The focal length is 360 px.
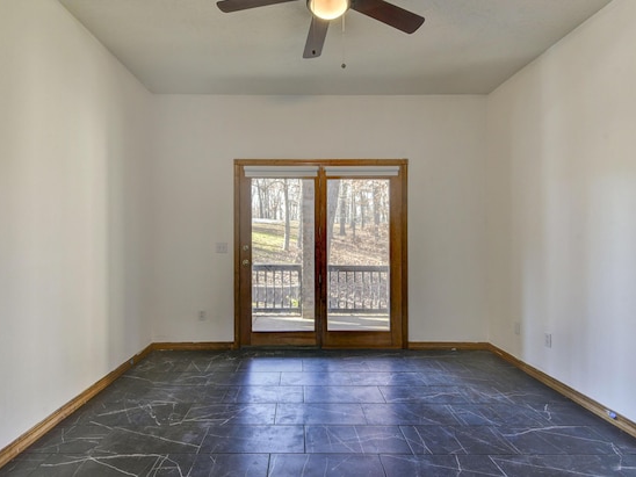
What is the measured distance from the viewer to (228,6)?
6.53ft

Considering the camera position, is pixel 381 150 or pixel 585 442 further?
pixel 381 150

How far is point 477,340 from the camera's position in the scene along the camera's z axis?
159 inches

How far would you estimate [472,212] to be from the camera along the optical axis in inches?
159

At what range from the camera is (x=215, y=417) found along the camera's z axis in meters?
2.40

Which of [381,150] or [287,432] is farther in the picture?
[381,150]

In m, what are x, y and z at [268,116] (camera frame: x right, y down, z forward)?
(-0.55, -1.34, 3.93)

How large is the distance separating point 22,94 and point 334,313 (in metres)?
3.23

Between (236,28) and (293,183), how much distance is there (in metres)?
1.68

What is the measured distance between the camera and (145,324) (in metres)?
3.66

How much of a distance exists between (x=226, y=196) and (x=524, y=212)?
9.73 ft

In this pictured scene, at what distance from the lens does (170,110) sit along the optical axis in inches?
153

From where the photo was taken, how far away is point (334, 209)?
4.01 meters

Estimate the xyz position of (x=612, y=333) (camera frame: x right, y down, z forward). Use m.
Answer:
(1.96, 0.63, 2.48)

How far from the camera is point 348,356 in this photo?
3.74m

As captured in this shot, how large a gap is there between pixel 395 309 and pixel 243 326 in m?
1.70

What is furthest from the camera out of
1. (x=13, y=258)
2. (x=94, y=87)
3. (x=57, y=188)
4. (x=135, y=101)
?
(x=135, y=101)

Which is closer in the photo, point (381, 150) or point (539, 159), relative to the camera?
point (539, 159)

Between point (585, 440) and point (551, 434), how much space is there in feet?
0.56

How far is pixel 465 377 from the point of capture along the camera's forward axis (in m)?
3.21

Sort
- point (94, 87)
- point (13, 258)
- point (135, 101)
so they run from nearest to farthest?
point (13, 258) < point (94, 87) < point (135, 101)

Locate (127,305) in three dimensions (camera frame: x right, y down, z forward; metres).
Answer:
(-1.78, 0.63, 3.27)

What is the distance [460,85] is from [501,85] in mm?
419
